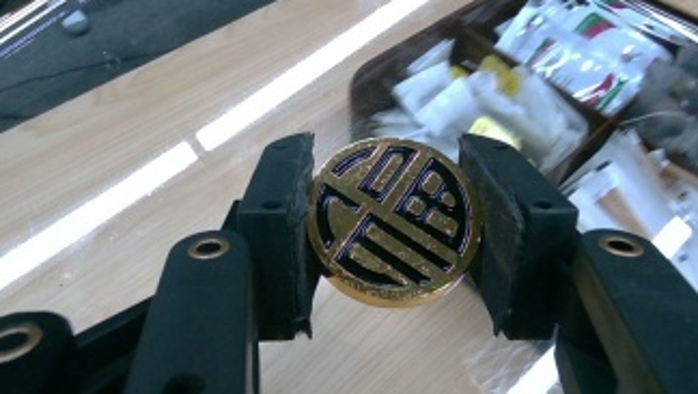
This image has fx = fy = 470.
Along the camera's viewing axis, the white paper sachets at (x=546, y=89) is 30 cm out.
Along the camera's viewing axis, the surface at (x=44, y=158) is 33 cm out.
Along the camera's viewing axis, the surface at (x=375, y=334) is 26 cm out.
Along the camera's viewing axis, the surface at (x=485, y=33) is 36 cm out.
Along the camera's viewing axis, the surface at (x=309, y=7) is 43 cm out.
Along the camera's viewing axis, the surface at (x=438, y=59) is 32 cm out.
